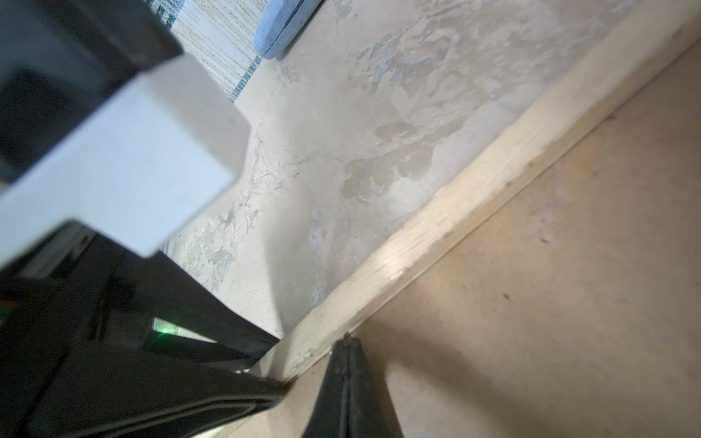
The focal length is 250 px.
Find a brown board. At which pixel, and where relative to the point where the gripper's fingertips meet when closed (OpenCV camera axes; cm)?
(569, 266), offset (6.8, -3.6, -2.1)

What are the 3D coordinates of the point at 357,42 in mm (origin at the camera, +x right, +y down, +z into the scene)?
(9, -131, 200)

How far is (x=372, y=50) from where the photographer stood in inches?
7.14

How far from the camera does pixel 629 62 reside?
0.08 meters

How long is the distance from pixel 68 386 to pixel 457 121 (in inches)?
6.16

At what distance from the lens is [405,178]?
12.6 cm

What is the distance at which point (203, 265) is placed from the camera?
0.26 metres

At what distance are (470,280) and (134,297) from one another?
0.12 metres

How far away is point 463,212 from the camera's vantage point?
8.7 cm

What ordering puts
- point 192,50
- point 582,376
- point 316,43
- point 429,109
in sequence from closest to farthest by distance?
point 582,376 → point 429,109 → point 316,43 → point 192,50

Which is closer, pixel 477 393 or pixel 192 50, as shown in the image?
pixel 477 393

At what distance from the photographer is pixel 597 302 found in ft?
0.22

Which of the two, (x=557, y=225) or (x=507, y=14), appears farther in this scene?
(x=507, y=14)

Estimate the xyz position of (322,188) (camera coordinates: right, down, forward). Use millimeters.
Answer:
(-16, -17, 167)

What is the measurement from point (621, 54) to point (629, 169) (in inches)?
1.44

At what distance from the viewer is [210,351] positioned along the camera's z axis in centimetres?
12.1

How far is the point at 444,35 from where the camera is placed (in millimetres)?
140

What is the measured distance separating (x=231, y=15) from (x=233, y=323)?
45.2 centimetres

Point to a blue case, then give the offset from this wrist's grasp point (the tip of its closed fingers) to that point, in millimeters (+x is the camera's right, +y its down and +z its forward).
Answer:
(280, 26), offset (-73, -249, 181)
